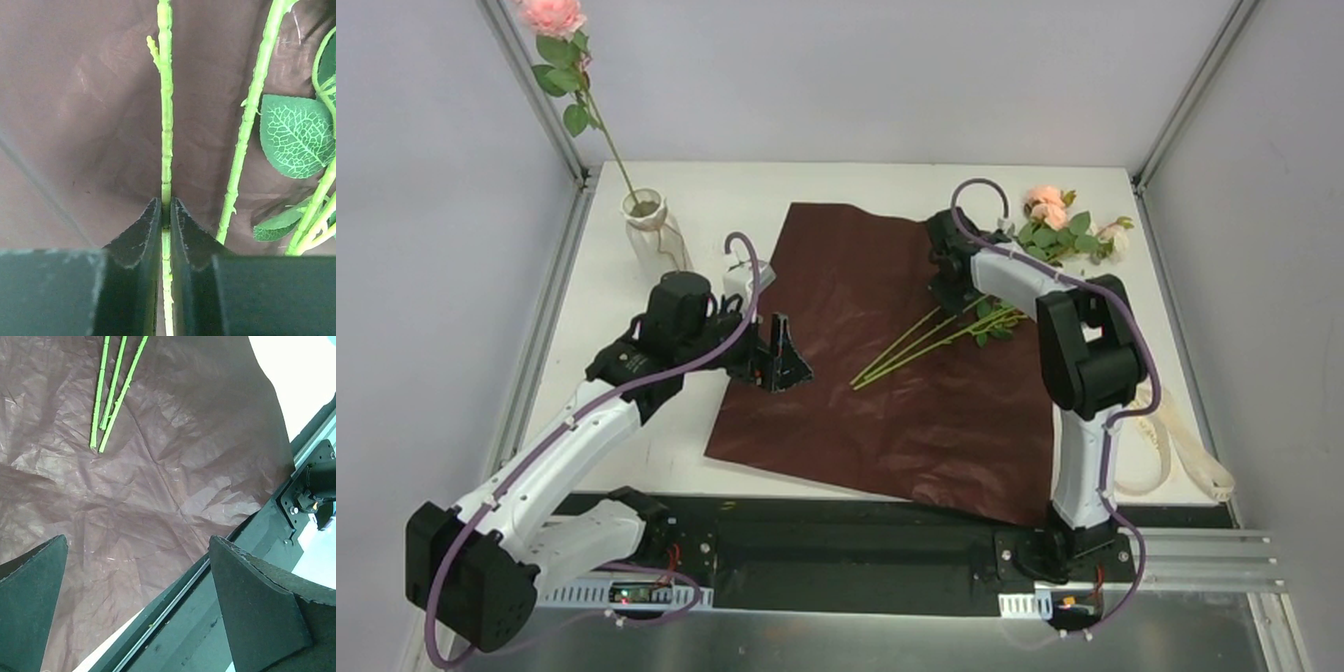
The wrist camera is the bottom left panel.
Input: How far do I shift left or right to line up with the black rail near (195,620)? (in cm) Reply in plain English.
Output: Close to 7.6 cm to the right.
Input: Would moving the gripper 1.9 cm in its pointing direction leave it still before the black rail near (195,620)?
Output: Yes.
